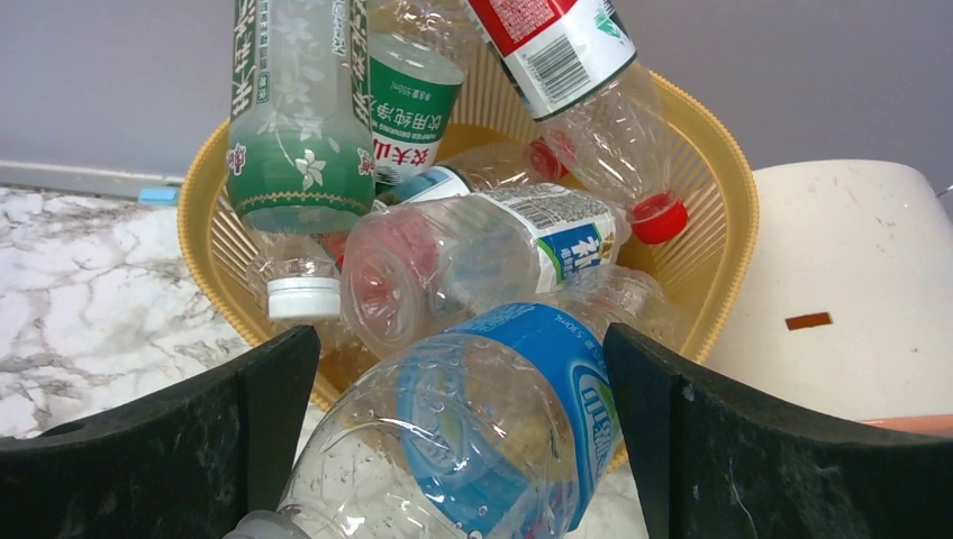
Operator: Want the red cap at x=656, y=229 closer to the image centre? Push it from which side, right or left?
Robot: right
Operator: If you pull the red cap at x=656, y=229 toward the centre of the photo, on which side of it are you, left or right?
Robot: left
